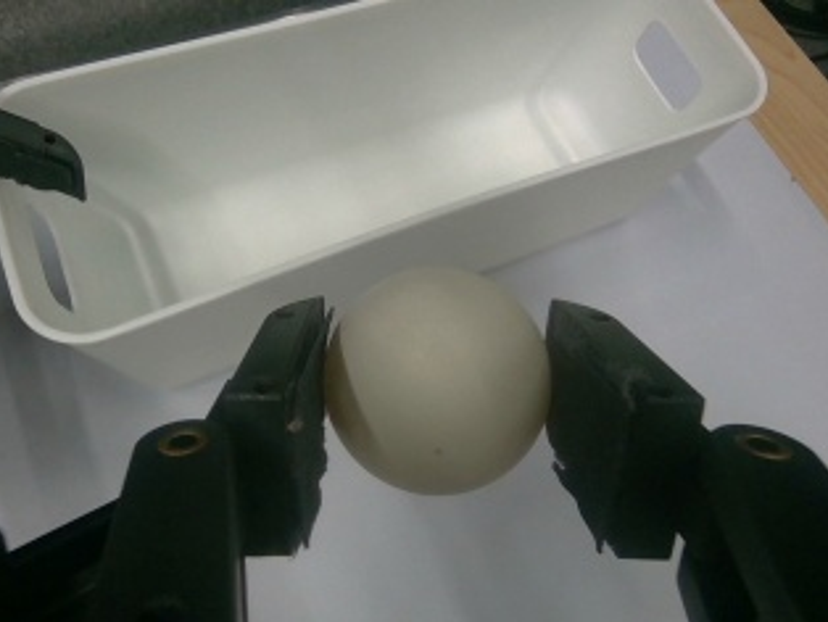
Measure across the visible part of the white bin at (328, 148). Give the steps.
Physical size ≈ 27.5 cm
Opposite edges: (3, 255), (763, 76)
Size in pixels = √((763 − 3)² + (255 − 76)²) = 781 px
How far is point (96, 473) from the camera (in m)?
0.240
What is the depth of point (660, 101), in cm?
26.4
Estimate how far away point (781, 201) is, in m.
0.318
